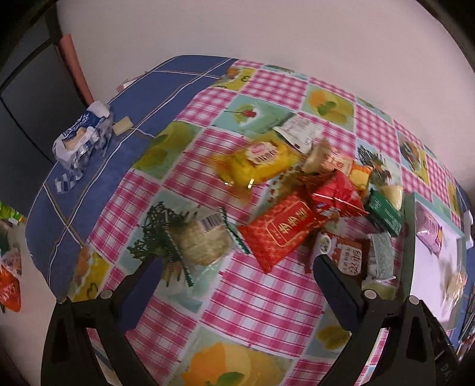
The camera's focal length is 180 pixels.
Question: In image coordinates, must the red packet at (x=282, y=228) move up or down to reach the yellow bread packet at (x=267, y=156)?
Answer: up

Question: The gripper's maximum opening is 74 mm. Is the red packet at (x=282, y=228) too wide to go between the fingers? (yes/no)
Answer: No

Question: With an aperture of 98 mm, is the gripper too narrow for the yellow bread packet at (x=267, y=156)? (yes/no)
Answer: No

